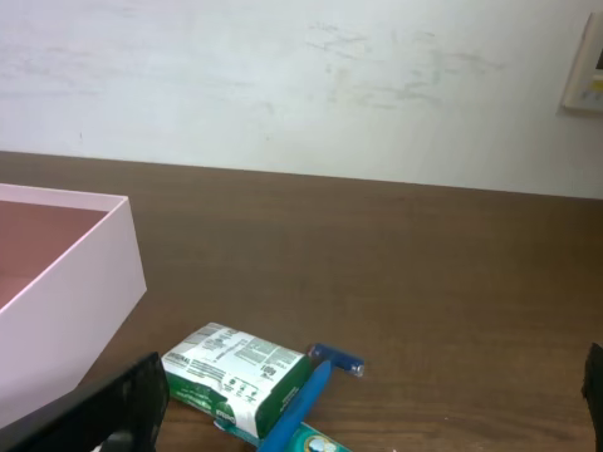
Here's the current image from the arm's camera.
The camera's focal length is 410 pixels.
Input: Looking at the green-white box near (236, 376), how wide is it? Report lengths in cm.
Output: 5.4 cm
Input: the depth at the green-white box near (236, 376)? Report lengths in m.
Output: 0.248 m
